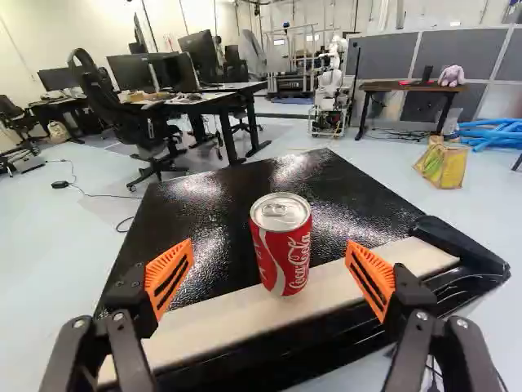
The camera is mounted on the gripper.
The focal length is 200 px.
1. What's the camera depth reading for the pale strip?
around 20.8 cm
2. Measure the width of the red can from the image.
around 5.2 cm
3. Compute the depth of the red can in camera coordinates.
around 16.8 cm
